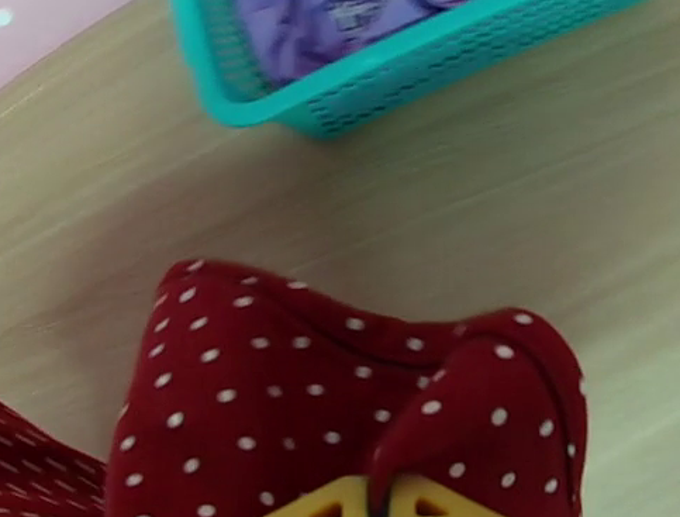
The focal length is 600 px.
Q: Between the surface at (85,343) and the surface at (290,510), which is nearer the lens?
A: The surface at (290,510).
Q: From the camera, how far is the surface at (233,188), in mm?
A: Roughly 410 mm.
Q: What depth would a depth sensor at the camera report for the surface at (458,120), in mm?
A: Roughly 375 mm.
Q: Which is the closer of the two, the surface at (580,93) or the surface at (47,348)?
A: The surface at (580,93).
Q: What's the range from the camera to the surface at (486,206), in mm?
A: Roughly 353 mm.
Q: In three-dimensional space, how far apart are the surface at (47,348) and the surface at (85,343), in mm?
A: Roughly 42 mm.
